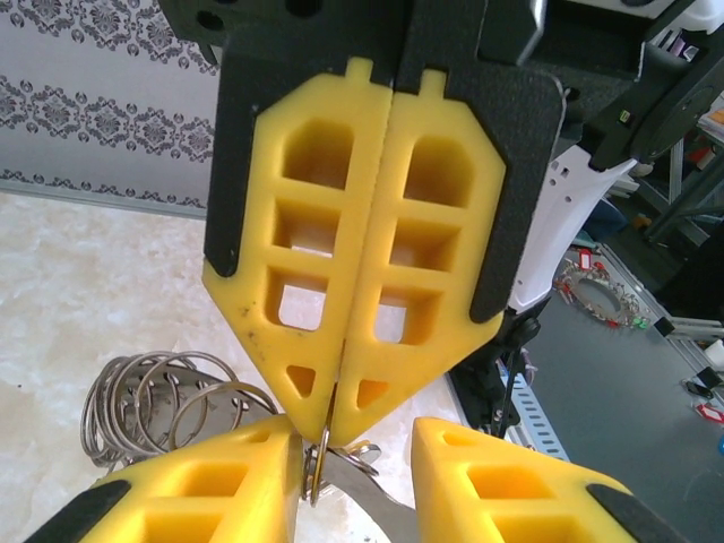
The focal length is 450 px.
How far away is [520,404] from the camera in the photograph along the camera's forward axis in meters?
0.569

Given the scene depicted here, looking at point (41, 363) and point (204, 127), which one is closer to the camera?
point (41, 363)

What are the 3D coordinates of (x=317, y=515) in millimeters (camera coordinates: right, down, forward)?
(-33, 211, 389)

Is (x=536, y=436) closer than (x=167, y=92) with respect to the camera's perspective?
Yes

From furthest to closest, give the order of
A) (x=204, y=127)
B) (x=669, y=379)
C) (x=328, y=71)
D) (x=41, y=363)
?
(x=669, y=379)
(x=204, y=127)
(x=41, y=363)
(x=328, y=71)

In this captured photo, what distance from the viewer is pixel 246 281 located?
0.074 metres

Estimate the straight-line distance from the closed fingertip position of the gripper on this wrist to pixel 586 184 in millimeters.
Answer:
322

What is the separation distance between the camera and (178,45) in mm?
556

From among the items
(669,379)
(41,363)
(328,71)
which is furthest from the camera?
(669,379)

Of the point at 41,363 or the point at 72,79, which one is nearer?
the point at 41,363

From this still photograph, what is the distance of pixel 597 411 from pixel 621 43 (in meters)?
0.630

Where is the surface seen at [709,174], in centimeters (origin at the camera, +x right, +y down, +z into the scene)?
(244.4, -69.1, 302.5)

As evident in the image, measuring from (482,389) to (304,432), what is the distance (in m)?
0.511

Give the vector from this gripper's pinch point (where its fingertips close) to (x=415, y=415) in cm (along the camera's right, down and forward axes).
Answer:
(6.9, 12.5, 40.9)

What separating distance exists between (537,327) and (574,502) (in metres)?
0.475

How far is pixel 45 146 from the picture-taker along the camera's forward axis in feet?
1.992

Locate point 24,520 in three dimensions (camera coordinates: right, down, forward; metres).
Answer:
(-0.240, 0.179, 0.320)

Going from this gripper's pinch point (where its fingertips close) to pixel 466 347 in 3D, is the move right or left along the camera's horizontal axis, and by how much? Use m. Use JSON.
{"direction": "right", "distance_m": 0.019}

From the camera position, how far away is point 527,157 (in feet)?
0.227

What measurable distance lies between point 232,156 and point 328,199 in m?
0.016

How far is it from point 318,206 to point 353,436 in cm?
4.1

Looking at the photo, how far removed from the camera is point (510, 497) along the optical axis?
2.88 inches

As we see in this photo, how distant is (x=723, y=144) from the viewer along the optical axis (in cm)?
300.0

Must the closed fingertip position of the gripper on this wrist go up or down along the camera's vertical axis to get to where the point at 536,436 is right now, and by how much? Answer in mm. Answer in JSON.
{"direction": "down", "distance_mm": 161}

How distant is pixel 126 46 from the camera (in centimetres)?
54.5

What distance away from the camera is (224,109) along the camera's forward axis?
67 millimetres

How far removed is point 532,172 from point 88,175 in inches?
28.51
